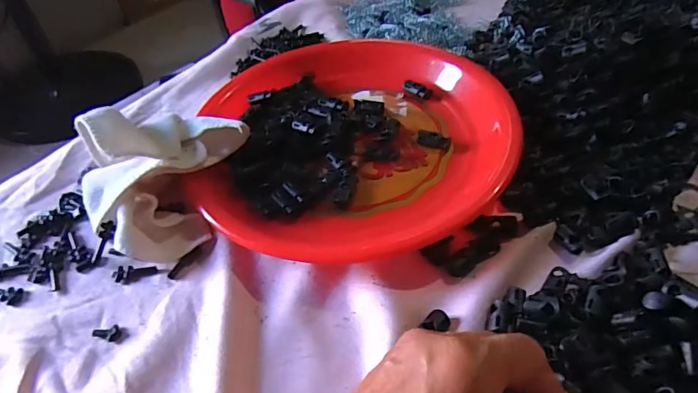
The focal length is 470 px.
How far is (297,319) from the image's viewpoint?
11.45 inches

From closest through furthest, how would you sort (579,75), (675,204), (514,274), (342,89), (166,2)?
(514,274) → (675,204) → (579,75) → (342,89) → (166,2)

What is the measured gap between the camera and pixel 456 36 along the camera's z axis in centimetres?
49.5

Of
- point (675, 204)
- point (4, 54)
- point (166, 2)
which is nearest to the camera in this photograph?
point (675, 204)

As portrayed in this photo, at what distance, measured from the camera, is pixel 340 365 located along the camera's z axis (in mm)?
272

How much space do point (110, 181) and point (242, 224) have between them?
3.82 inches

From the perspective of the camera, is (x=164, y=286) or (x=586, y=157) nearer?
(x=164, y=286)

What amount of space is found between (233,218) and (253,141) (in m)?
0.07

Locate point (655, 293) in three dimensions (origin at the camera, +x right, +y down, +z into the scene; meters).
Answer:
(0.177, 0.056, 0.271)

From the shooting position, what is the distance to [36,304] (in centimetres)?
30.6

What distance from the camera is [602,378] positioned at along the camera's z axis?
0.24 meters

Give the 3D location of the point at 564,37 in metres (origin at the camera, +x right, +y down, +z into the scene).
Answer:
(0.193, -0.142, 0.417)

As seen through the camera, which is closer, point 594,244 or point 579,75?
point 594,244

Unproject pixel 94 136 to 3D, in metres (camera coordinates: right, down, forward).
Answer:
(-0.167, -0.039, 0.306)

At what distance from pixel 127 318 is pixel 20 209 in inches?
5.66

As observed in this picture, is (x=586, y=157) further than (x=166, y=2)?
No

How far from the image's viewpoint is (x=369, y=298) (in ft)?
0.97

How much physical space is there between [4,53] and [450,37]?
1.22 m

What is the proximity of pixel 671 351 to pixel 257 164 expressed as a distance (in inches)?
11.32

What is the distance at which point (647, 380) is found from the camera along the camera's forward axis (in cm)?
24.1

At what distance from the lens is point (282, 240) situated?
32.3 cm

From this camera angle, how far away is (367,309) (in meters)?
0.29

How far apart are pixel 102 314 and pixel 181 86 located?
0.25 meters
